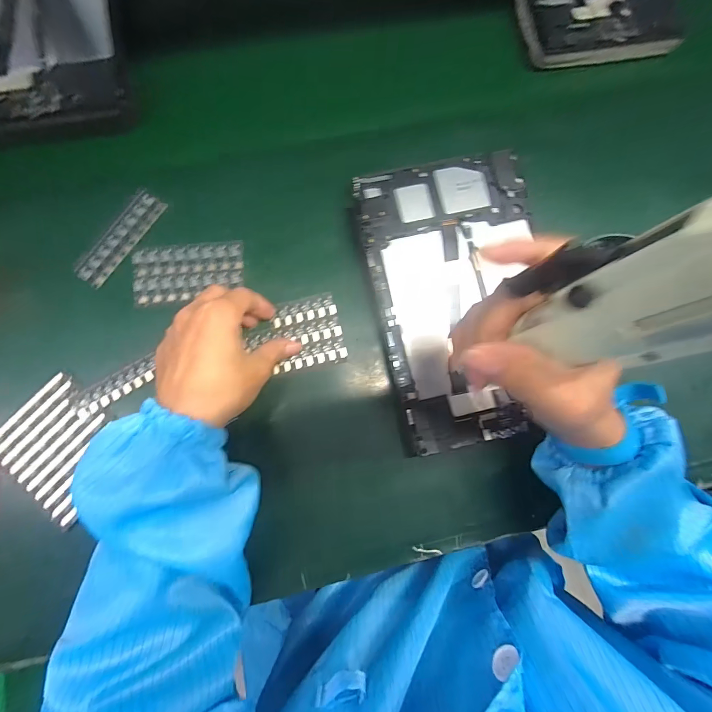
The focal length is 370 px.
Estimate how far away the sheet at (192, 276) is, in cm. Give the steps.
Edge pixels: (133, 278), (243, 268)
Actual span ≈ 9.9 cm
Span in the image = √((243 − 133)² + (278 − 268)²) = 110 px
Depth = focal length × actual span ÷ span in the image = 370 × 9.9 ÷ 110 = 33.3 cm
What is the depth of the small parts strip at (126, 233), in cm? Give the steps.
Edge pixels: (155, 196), (82, 281)
Actual span ≈ 10.0 cm
Span in the image = √((155 − 82)² + (281 − 196)²) = 112 px
Depth = focal length × actual span ÷ span in the image = 370 × 10.0 ÷ 112 = 33.0 cm
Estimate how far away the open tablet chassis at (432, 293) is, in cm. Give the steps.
Edge pixels: (432, 163), (484, 441)
Actual span ≈ 23.8 cm
Span in the image = √((484 − 432)² + (441 − 163)²) = 283 px
Depth = focal length × actual span ÷ span in the image = 370 × 23.8 ÷ 283 = 31.1 cm
